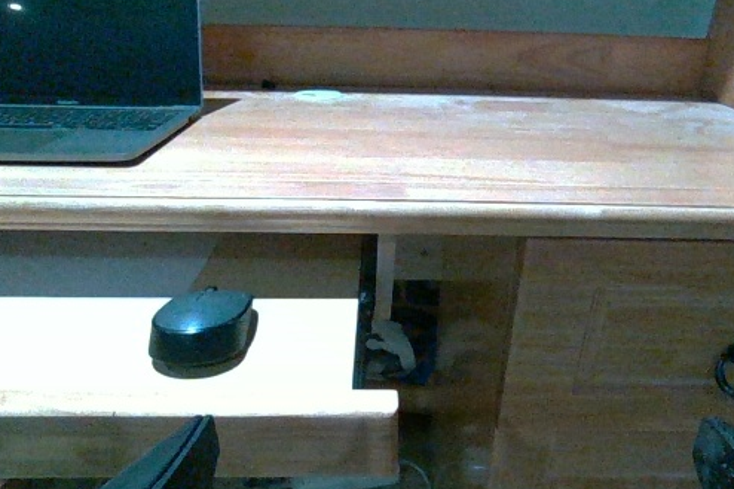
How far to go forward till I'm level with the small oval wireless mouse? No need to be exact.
225 millimetres

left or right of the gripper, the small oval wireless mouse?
left

